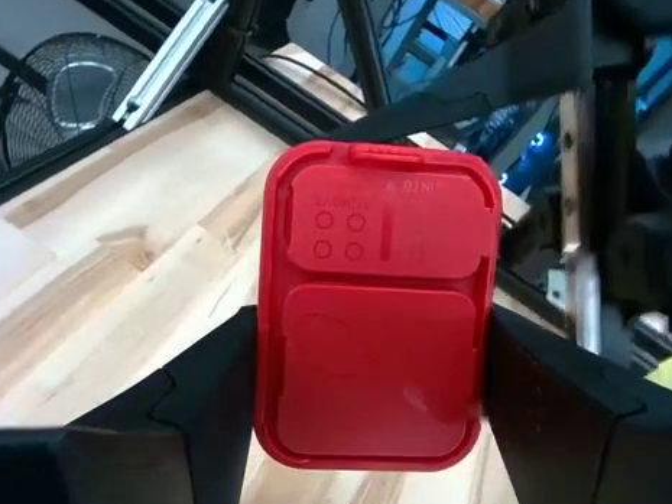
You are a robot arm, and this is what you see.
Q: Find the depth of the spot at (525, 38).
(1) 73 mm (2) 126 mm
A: (2)
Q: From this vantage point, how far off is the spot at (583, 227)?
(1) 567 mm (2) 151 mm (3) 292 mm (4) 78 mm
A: (2)
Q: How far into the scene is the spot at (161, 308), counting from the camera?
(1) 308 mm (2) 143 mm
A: (1)
